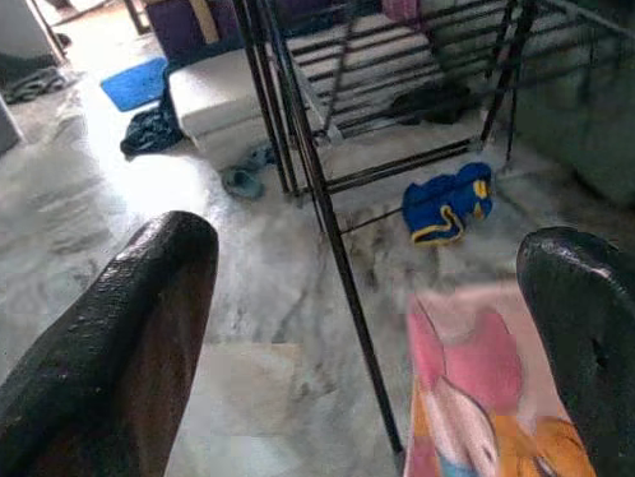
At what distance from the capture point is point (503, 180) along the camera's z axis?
1.222 meters

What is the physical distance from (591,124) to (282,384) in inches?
30.25

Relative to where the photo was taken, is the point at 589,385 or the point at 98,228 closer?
the point at 589,385

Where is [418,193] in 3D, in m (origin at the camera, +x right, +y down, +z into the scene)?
(0.238, -0.106, 1.198)

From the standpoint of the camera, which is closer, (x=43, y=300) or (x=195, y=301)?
(x=195, y=301)

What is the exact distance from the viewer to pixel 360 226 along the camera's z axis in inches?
47.55

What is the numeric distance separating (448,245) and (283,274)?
36.7 cm

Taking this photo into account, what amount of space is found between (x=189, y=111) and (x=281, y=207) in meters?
0.361

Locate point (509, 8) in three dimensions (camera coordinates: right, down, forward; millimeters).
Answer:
(360, -431, 930)

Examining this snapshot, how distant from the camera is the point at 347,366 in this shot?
965 mm

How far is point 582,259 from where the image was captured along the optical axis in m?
0.079

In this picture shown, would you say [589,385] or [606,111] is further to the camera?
[606,111]

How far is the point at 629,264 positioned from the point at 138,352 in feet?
0.226

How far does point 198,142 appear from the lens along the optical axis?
1413 millimetres

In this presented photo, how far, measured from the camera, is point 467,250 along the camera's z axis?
1094 millimetres

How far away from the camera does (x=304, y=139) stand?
0.650 meters

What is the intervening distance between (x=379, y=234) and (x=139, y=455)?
44.51 inches

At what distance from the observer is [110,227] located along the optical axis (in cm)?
141.2

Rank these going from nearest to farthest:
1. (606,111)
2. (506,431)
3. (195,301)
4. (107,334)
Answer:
(107,334) → (195,301) → (506,431) → (606,111)

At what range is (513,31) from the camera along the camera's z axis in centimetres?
98.2

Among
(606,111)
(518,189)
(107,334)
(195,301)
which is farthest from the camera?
(518,189)

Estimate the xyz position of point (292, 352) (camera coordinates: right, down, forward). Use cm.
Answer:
(-4.7, 22.0, 101.5)

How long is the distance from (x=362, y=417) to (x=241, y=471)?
0.217 meters
